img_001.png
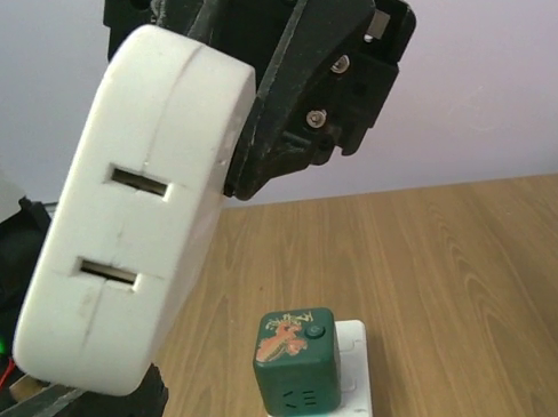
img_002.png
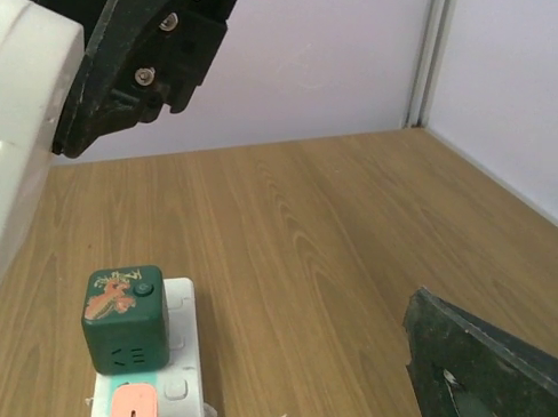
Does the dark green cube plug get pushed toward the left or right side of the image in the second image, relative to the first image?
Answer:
left
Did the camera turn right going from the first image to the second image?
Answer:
yes
